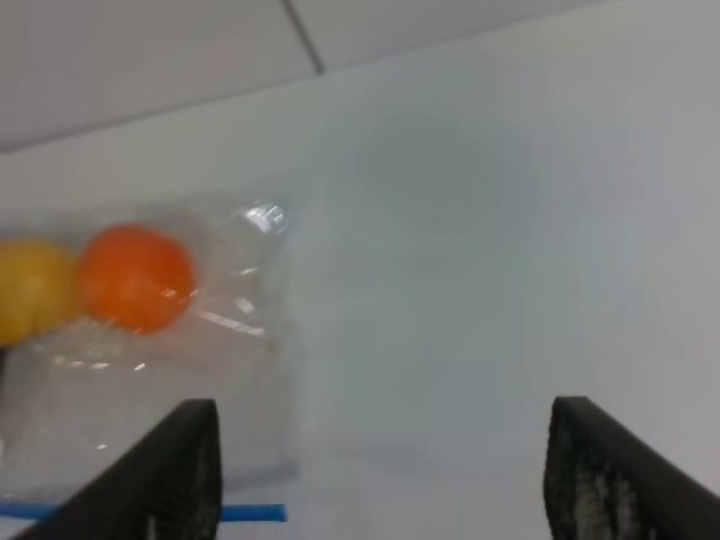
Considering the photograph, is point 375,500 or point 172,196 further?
point 172,196

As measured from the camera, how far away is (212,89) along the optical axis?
54.4 cm

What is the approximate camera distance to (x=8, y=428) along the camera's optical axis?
479mm

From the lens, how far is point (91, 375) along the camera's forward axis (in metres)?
0.48

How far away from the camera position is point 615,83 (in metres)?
0.48

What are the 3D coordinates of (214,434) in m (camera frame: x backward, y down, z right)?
(-0.116, 0.028, -0.025)

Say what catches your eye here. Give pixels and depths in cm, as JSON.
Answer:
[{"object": "bag", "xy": [147, 370], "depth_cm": 46.6}]

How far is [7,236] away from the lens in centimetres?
56.4

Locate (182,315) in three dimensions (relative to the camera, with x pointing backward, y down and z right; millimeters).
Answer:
(-479, 31, -126)

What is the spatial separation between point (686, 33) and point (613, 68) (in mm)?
56

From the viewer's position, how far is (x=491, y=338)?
0.41m

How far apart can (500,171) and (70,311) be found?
0.32m

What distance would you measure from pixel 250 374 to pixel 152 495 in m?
0.36

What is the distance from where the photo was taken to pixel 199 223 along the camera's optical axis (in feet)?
1.69

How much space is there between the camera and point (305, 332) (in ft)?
1.47

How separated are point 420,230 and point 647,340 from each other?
15.7 cm
